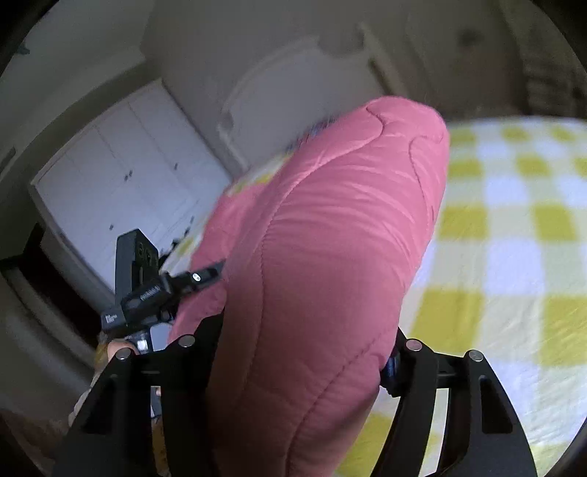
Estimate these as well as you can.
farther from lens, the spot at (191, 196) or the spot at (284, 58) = The spot at (191, 196)
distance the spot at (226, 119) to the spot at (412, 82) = 1470mm
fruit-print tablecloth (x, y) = Not in view
